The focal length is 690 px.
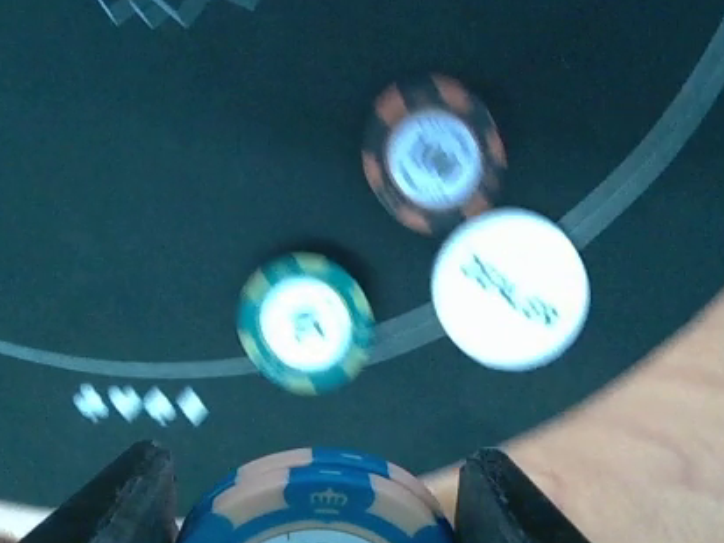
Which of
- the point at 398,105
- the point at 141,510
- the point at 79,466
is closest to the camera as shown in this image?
the point at 141,510

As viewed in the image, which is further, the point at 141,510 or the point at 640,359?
the point at 640,359

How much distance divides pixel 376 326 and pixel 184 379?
64 millimetres

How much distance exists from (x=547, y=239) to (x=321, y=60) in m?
0.089

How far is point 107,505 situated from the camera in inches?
2.62

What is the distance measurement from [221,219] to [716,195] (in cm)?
15.6

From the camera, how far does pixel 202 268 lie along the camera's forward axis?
216 millimetres

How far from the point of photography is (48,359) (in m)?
0.217

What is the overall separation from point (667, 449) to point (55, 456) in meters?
0.200

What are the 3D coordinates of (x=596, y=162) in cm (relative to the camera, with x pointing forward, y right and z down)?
(21.9, 7.3, -3.4)

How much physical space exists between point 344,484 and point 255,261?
5.67 inches

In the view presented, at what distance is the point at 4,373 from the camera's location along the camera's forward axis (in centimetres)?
21.7

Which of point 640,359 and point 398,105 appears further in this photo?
point 640,359

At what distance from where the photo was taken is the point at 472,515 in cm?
9.0

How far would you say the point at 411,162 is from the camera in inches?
7.91

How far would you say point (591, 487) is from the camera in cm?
23.3

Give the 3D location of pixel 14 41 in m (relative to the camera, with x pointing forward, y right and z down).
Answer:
(0.205, -0.109, -0.072)

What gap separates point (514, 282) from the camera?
21.6 centimetres

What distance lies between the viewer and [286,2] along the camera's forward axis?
0.208 m

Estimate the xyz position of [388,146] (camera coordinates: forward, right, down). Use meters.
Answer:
(0.200, 0.007, -0.037)

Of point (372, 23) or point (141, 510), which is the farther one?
point (372, 23)

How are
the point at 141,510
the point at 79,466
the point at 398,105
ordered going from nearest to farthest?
1. the point at 141,510
2. the point at 398,105
3. the point at 79,466

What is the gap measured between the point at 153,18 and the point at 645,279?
0.575 feet
